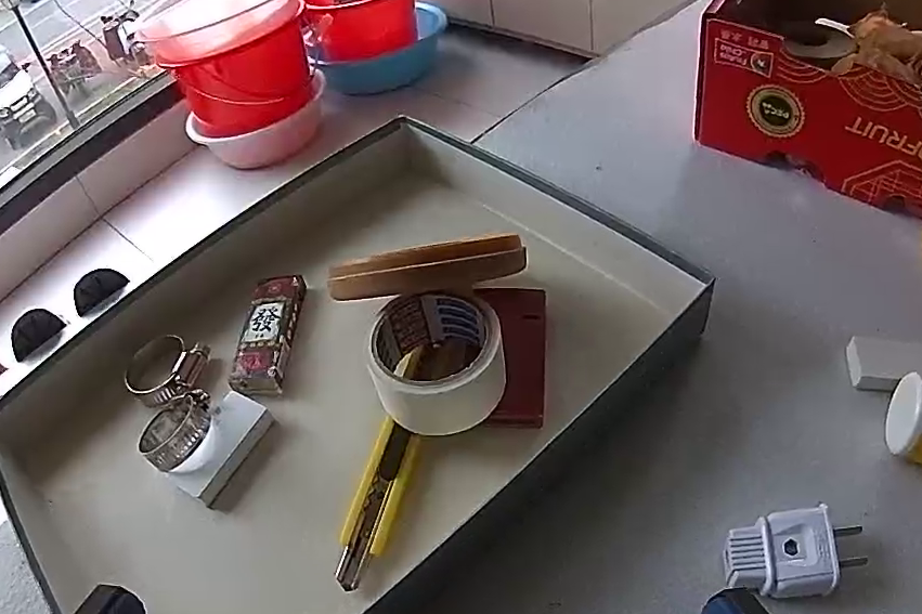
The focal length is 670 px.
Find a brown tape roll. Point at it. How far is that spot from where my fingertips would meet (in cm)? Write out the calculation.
Where the fingertips would meet: at (427, 584), depth ≈ 12.9 cm
Brown tape roll: at (426, 269), depth ≈ 24.0 cm
Forward = object depth - fingertip depth = 24.0 - 12.9 = 11.1 cm
Right of the fingertips ≈ 0.0 cm
Down from the fingertips ≈ -8.4 cm
Straight-line distance = √(forward² + right² + down²) = √(11.1² + 0.0² + (-8.4)²) = 13.9 cm
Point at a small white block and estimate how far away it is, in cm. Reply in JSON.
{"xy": [892, 364], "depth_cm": 24.7}
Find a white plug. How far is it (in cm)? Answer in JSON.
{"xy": [789, 553], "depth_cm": 20.9}
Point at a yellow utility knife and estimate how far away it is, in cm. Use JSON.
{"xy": [377, 494], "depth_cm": 25.4}
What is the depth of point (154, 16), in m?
1.060
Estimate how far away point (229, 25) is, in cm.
109.0
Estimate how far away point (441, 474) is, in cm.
26.2
